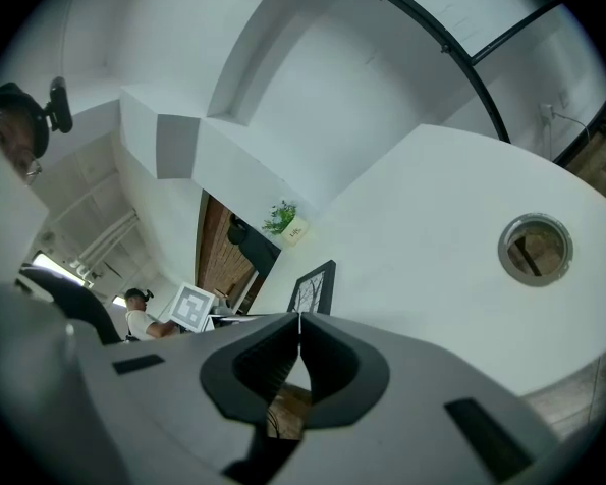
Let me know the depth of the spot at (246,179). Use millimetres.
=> roughly 681 millimetres
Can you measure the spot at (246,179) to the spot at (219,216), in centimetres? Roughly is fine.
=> roughly 76 centimetres
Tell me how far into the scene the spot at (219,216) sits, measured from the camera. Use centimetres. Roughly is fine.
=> roughly 127 centimetres
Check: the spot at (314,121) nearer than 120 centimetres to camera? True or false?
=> true
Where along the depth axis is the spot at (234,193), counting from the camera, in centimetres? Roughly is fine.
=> roughly 76 centimetres
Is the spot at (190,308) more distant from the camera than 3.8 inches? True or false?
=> true
